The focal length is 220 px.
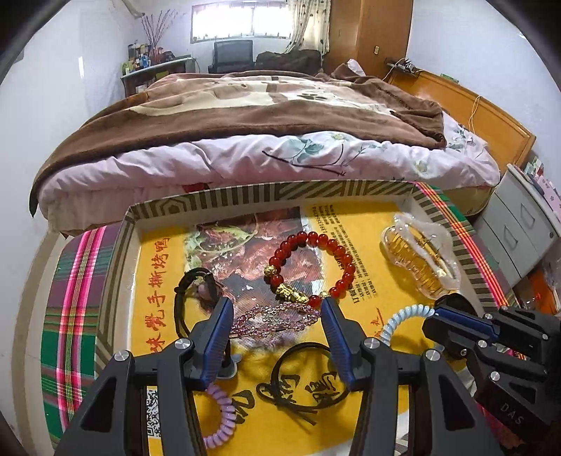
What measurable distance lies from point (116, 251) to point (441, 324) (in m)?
0.251

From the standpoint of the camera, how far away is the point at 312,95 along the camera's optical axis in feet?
2.696

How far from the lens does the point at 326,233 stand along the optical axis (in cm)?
20.4

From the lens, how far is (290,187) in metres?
0.203

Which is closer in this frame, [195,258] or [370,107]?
[195,258]

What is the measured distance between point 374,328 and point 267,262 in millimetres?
103

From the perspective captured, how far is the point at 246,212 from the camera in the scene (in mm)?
212

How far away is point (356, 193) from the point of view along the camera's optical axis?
0.734ft

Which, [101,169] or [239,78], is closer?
[101,169]

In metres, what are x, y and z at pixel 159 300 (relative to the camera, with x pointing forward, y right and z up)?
(0.151, -0.095, -0.044)

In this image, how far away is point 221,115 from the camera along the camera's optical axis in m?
0.536

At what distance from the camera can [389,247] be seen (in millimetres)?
186

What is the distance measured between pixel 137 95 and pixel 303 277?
967mm

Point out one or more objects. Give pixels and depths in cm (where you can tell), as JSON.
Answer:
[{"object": "purple spiral tie", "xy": [225, 422]}, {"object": "pink rhinestone hair clip", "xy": [277, 317], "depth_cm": 12.7}, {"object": "bed", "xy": [267, 140], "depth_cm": 44.1}, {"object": "shallow striped-rim box", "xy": [316, 191], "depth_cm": 21.2}, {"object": "red bead bracelet", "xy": [312, 267]}]

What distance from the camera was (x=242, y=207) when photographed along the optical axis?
208mm

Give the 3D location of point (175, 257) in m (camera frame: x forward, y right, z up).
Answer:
(0.178, -0.091, -0.011)

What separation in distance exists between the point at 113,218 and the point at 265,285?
19.39 inches
